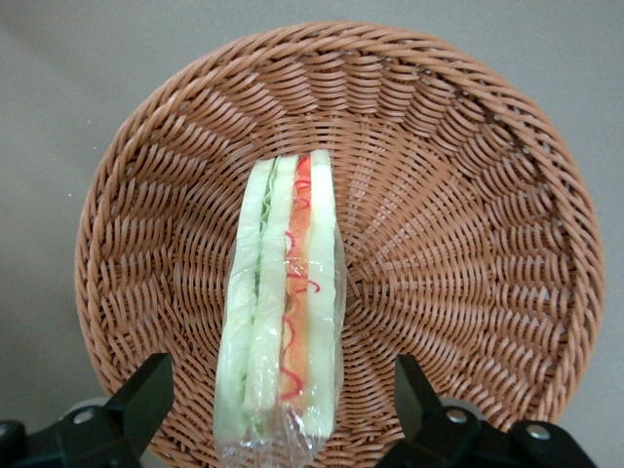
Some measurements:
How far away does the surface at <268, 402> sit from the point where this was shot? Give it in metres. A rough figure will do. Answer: Approximately 0.14 metres.
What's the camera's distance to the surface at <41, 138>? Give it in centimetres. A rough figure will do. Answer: Approximately 26 centimetres.
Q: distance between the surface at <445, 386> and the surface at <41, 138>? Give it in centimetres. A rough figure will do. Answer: Approximately 33 centimetres.
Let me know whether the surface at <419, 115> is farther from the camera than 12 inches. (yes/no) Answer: No.
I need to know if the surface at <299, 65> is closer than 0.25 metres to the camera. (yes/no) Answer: Yes.
